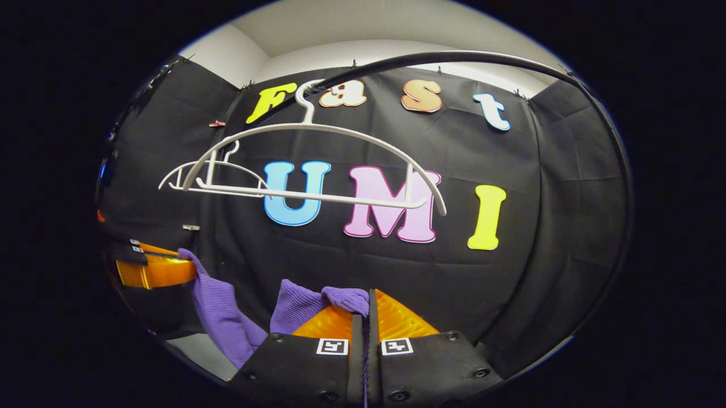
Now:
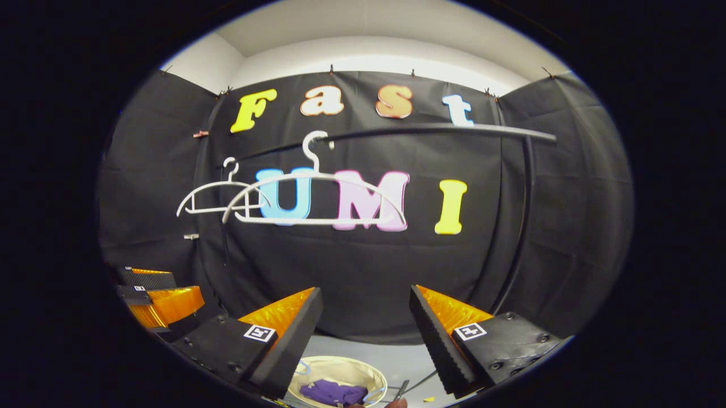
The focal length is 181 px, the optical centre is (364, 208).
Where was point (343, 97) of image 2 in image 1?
[366, 89]
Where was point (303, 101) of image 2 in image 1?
[323, 93]
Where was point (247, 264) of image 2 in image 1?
[245, 266]
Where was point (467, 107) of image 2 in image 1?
[500, 107]
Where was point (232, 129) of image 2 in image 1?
[248, 120]
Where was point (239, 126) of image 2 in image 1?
[256, 116]
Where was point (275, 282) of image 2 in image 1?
[271, 290]
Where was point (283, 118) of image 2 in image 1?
[301, 111]
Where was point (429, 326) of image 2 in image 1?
on the gripper
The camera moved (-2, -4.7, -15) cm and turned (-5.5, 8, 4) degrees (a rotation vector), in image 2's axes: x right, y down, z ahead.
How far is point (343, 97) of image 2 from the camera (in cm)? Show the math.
Match in image 1: (366, 89)
Lens distortion: too large to triangulate
Depth ≈ 78.3 cm
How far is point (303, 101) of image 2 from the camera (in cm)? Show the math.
Match in image 1: (323, 93)
Lens distortion: too large to triangulate
Depth ≈ 77.6 cm
